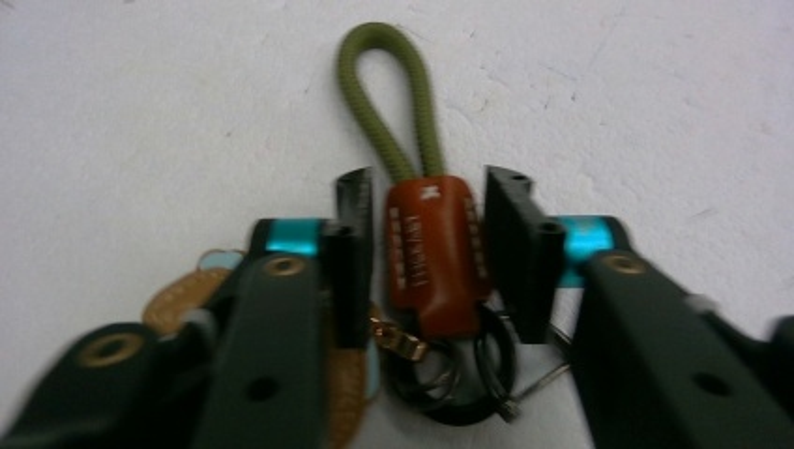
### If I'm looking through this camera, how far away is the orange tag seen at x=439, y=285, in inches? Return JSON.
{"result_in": 3.6}

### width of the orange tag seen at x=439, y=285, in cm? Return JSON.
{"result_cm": 2.2}

